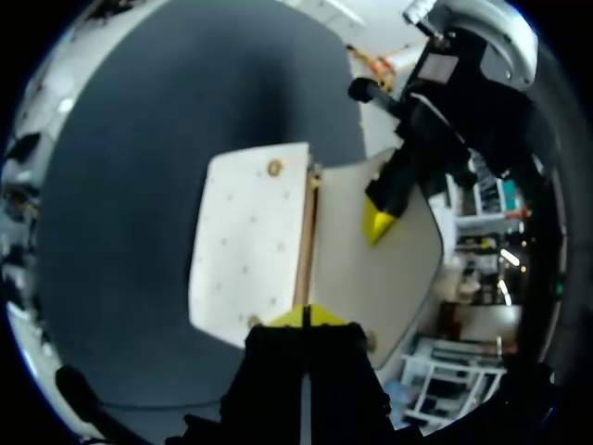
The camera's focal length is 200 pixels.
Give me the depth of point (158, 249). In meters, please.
0.196 meters
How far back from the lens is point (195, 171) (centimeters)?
23.2 centimeters
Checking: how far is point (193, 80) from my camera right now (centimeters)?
21.7 centimeters
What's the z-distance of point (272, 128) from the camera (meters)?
0.317 meters
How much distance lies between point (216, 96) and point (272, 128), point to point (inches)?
4.7 inches
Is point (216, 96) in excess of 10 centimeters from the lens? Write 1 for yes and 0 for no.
1
